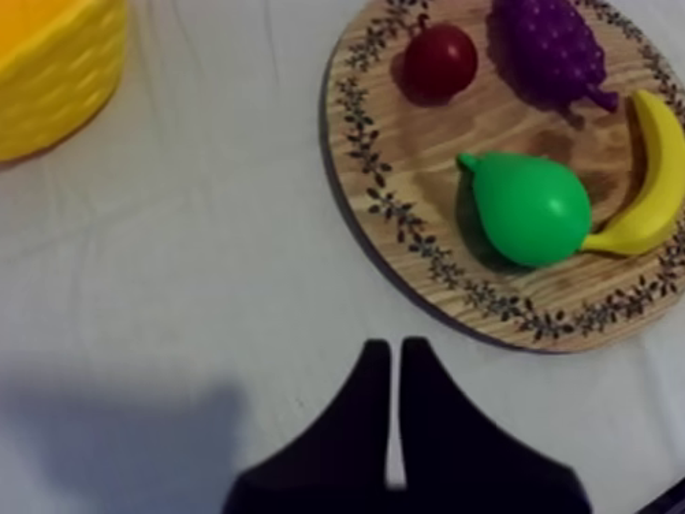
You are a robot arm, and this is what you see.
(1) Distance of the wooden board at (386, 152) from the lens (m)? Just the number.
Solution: 0.358
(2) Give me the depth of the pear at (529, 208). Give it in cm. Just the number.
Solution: 30.3
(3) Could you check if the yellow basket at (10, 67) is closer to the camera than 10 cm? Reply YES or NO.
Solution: NO.
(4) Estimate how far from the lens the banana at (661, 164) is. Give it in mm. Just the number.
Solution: 345
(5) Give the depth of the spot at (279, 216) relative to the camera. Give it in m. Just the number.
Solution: 0.349
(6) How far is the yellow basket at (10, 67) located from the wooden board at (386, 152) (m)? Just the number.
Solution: 0.246
